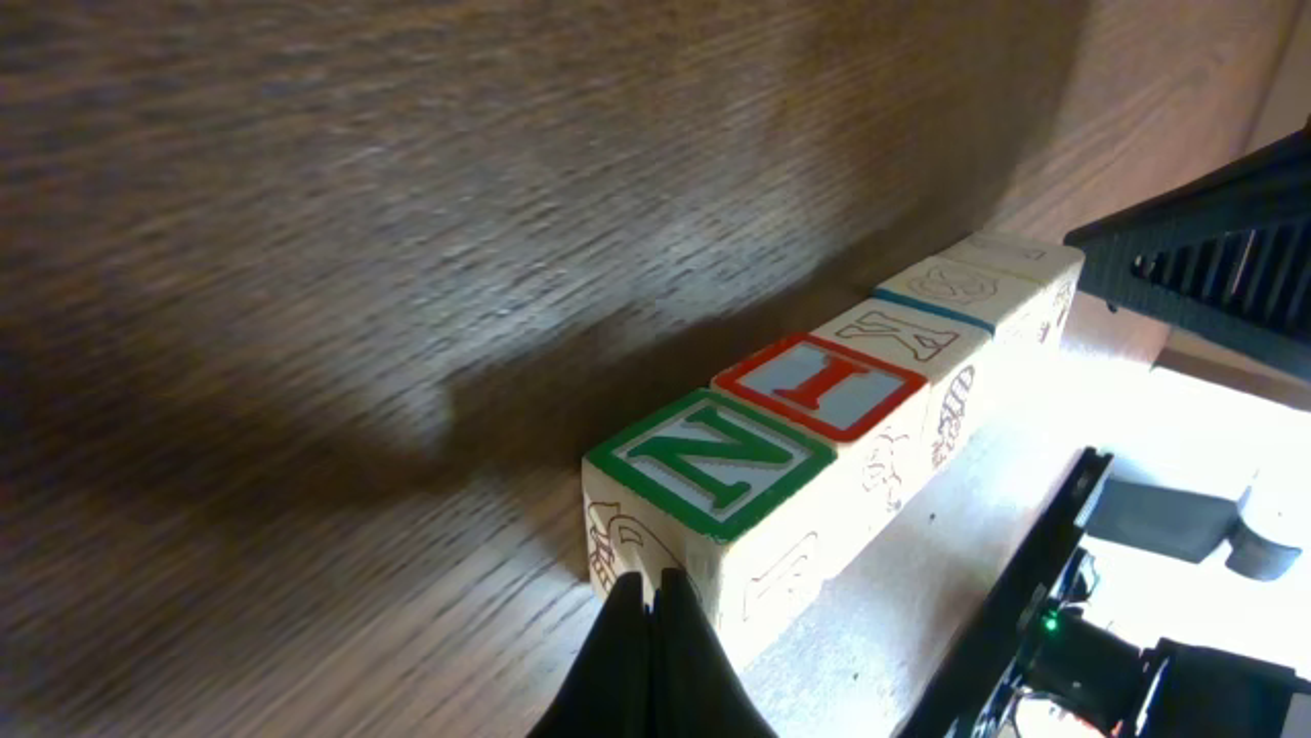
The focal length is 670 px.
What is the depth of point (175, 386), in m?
0.062
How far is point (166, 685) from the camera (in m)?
0.071
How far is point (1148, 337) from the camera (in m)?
0.599
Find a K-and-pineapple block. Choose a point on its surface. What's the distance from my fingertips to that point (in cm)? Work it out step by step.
Where the fingertips would meet: pixel (650, 606), depth ≈ 9.5 cm
K-and-pineapple block: pixel (898, 335), depth ≈ 13.9 cm
Forward = object depth - fingertip depth = 13.9 - 9.5 = 4.4 cm
Right of the fingertips ≈ 5.1 cm
Down from the fingertips ≈ -4.1 cm
Straight-line distance = sqrt(forward^2 + right^2 + down^2) = sqrt(4.4^2 + 5.1^2 + (-4.1)^2) = 7.9 cm
